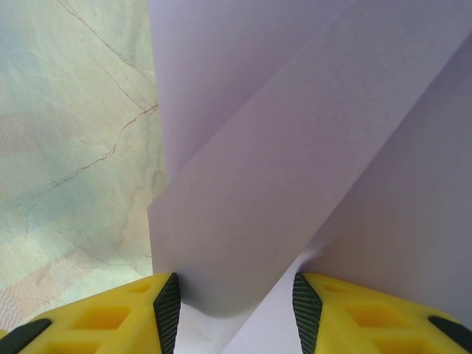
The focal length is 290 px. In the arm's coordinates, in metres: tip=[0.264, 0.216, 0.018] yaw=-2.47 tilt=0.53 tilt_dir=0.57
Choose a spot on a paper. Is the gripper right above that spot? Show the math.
Paper: pixel (238, 212)
Spot straight below the gripper: (248, 272)
Error right in the image ≈ -0.003 m
Error up in the image ≈ 0.023 m
Image right, in the arm's axes = (cos(yaw), sin(yaw)) = (cos(-2.47), sin(-2.47)) = (-0.783, -0.622)
Image up, in the arm's axes = (-sin(yaw), cos(yaw)) = (0.622, -0.783)
Move = error right × image right + error up × image up = -0.003 × (-0.783, -0.622) + 0.023 × (0.622, -0.783) = (0.017, -0.016) m
Goal = tip + move = (0.264, 0.216) + (0.017, -0.016) = (0.281, 0.200) m
Length of the move = √(0.017² + (-0.016)²) = 0.023 m
Lined up (within 0.02 m)? 0.023 ≥ 0.02, so no
